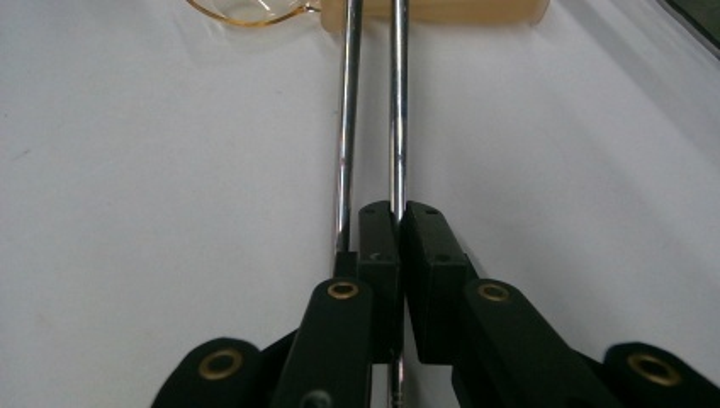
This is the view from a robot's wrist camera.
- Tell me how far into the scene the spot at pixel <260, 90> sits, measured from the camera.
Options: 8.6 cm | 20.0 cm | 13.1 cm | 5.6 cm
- 13.1 cm
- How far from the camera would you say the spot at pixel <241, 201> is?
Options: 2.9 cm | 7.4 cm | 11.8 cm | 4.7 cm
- 11.8 cm
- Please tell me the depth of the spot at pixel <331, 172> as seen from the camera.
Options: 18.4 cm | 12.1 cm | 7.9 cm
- 12.1 cm
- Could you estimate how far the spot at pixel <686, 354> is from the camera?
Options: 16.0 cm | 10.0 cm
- 10.0 cm
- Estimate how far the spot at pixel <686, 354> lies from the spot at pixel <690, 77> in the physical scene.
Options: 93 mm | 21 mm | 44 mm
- 93 mm
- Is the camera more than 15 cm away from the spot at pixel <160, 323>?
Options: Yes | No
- No
